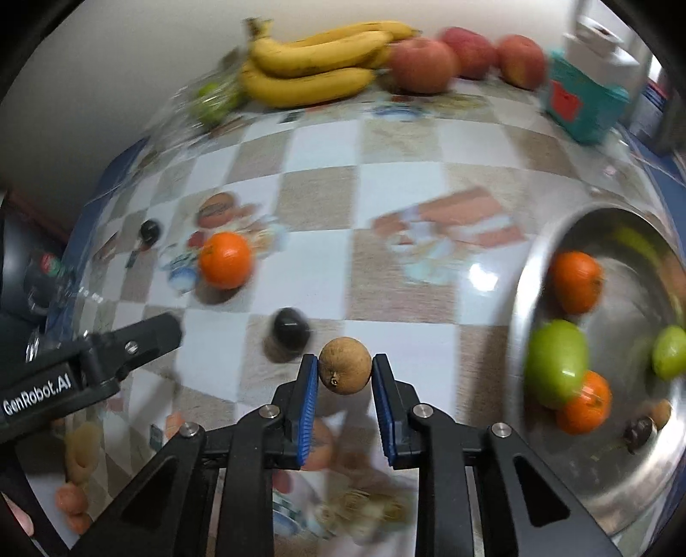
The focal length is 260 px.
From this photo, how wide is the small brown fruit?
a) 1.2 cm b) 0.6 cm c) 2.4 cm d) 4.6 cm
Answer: c) 2.4 cm
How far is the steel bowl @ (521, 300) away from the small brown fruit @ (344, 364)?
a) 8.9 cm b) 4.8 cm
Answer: a) 8.9 cm
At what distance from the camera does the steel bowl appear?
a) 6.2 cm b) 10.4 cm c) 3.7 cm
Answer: b) 10.4 cm
